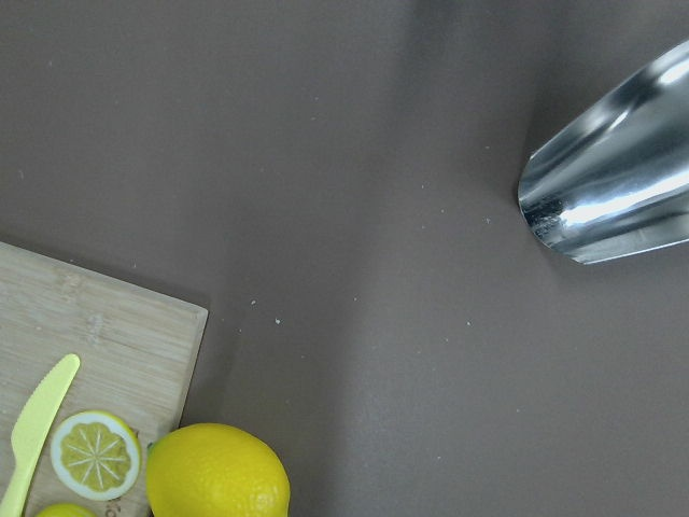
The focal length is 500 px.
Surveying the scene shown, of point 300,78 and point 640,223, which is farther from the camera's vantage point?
point 300,78

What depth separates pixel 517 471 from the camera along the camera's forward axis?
310mm

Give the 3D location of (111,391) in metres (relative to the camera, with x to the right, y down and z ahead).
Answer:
(-0.148, 0.085, 0.315)

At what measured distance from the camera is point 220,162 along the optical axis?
0.31 meters

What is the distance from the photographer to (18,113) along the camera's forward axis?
1.064ft

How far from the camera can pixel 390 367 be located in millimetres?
313

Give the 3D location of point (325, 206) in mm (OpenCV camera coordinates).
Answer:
(-13, -31, 309)

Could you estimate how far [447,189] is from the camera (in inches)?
11.82

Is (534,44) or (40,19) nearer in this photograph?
(534,44)

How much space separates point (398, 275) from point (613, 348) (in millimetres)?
135

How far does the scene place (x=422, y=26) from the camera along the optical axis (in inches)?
11.58

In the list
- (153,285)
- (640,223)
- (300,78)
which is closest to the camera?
(640,223)

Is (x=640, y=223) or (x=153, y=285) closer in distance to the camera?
(x=640, y=223)

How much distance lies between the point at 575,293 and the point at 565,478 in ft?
0.38

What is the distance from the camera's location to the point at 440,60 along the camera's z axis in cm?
29.5

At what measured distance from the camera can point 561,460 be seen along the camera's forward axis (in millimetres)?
306

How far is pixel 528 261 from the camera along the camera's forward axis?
0.980 feet

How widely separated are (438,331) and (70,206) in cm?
25.1

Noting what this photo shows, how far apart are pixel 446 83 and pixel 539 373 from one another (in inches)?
7.23

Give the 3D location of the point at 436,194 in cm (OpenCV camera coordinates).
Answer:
(5.5, -3.8, 30.1)

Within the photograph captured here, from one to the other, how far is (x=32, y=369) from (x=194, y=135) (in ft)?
0.60

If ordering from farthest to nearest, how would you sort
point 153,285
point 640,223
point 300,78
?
point 153,285
point 300,78
point 640,223

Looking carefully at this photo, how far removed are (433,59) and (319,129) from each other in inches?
3.12
